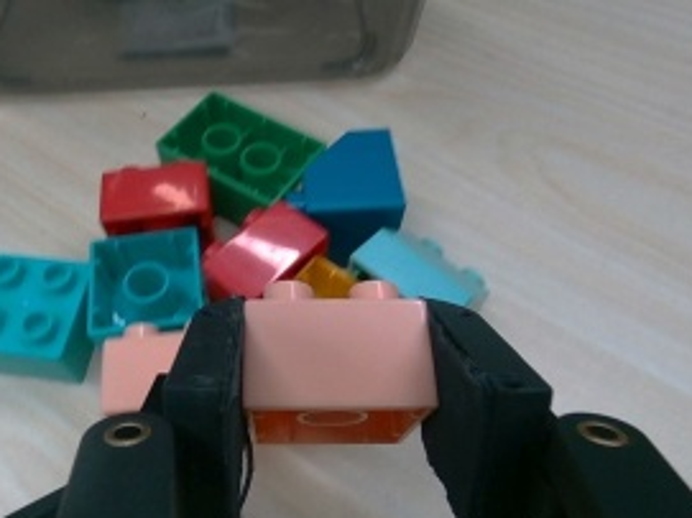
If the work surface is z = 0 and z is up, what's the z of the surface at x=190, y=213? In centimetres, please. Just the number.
3.0

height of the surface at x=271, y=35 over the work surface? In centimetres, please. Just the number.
2.3

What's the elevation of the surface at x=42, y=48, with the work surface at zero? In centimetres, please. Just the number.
2.4

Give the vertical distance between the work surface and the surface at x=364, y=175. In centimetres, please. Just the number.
3.2

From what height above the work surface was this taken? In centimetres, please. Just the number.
15.6

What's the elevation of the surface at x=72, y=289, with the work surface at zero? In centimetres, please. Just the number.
1.9

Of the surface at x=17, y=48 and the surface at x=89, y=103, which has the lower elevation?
surface at x=89, y=103

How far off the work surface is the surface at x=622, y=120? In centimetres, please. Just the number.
0.0

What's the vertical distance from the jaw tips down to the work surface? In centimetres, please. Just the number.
5.4

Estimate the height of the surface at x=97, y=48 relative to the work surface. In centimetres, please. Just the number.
2.0

